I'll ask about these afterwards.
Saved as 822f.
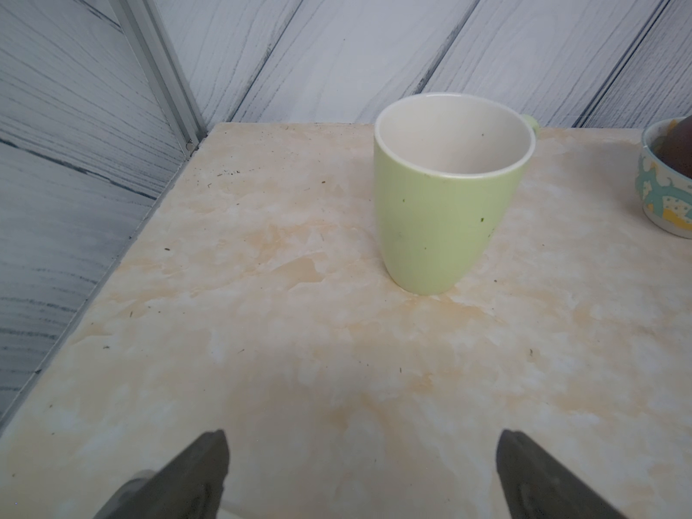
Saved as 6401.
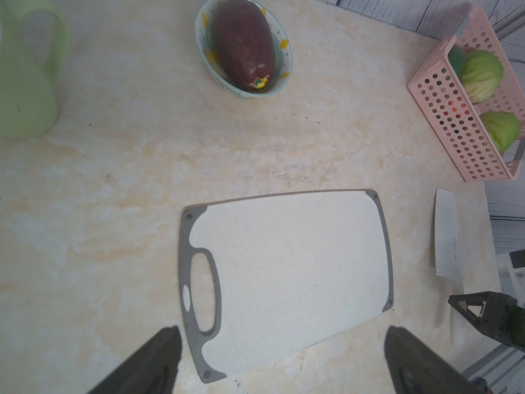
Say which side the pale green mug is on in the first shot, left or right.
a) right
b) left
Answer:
a
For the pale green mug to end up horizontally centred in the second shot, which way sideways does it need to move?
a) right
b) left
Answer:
a
